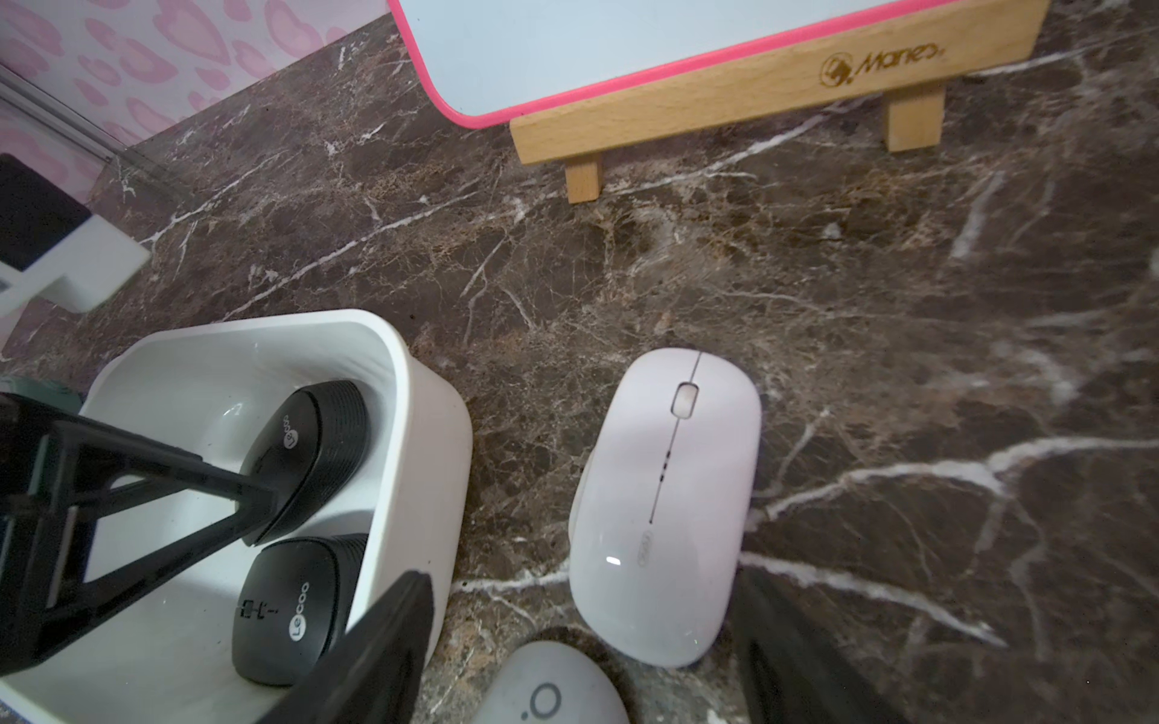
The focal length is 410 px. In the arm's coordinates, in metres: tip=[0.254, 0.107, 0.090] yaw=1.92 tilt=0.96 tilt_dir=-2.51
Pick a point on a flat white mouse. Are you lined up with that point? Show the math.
Flat white mouse: pixel (665, 502)
Spot straight below the gripper: (631, 587)
Offset right in the image ≈ 0.014 m
Offset up in the image ≈ 0.025 m
Image right, in the arm's axes = (cos(yaw), sin(yaw)) = (cos(1.92), sin(1.92)) = (-0.342, 0.940)
Image up, in the arm's axes = (-sin(yaw), cos(yaw)) = (-0.940, -0.342)
Move = offset right · image right + offset up · image up = 0.014 · (-0.342, 0.940) + 0.025 · (-0.940, -0.342) = (-0.028, 0.005) m
Target = tip + move = (0.254, 0.107) + (-0.028, 0.005) = (0.226, 0.112) m
Distance to move = √((-0.028)² + 0.005²) = 0.028 m
Lined up (within 0.02 m)? 0.028 ≥ 0.02, so no
